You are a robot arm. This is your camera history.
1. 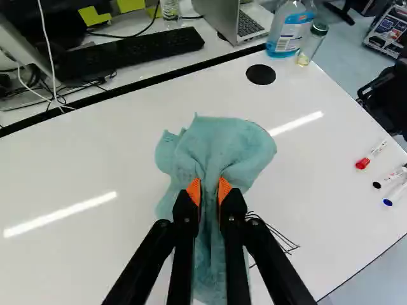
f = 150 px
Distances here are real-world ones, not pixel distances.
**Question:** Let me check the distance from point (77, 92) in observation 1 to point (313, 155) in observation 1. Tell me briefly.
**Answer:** About 64.7 cm apart.

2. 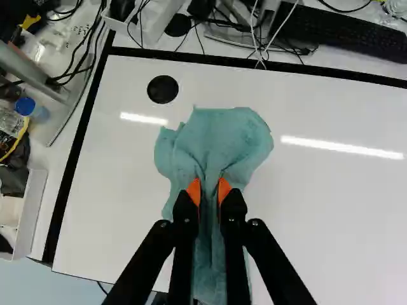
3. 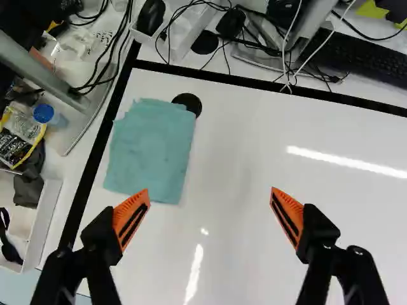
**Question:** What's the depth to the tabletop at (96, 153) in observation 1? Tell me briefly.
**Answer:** Estimated at 35.3 cm.

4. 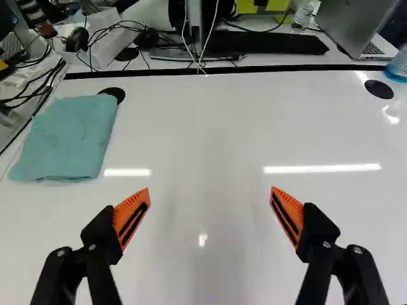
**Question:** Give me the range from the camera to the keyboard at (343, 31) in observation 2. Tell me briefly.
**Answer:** Its depth is about 42.6 cm.

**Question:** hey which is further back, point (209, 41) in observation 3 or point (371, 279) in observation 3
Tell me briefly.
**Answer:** Point (209, 41) in observation 3, I'd say.

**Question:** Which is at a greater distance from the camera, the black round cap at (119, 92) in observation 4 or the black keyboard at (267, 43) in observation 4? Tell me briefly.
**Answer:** That's the black keyboard.

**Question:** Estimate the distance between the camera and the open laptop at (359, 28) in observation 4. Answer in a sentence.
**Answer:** The camera is 46.4 cm from the open laptop at (359, 28) in observation 4.

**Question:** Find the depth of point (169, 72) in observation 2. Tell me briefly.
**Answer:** Close to 43.3 cm.

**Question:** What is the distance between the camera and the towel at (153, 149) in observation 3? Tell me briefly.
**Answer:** The towel at (153, 149) in observation 3 sits about 37.9 cm away.

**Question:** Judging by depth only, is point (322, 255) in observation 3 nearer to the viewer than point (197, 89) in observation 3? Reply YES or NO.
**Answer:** YES

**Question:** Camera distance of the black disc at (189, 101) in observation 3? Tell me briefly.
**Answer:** Estimated at 41.9 cm.

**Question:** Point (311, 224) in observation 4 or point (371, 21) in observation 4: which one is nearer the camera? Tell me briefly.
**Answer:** Point (311, 224) in observation 4 is in front.

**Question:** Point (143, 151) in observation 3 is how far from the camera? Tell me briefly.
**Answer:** 37.8 cm, roughly.

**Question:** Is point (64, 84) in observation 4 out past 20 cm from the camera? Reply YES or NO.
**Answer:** YES

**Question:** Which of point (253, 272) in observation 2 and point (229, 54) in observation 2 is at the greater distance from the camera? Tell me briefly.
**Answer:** Looks like point (229, 54) in observation 2.

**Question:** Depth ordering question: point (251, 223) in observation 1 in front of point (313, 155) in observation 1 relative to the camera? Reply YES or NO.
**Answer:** YES

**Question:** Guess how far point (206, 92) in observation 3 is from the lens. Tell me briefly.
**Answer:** Depth: 42.5 cm.

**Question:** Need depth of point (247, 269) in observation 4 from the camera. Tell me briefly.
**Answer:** Roughly 24.1 cm.

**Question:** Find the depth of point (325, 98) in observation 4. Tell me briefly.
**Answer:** Its depth is about 43.1 cm.

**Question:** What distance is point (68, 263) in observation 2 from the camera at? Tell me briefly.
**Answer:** I'd estimate 33.9 cm.

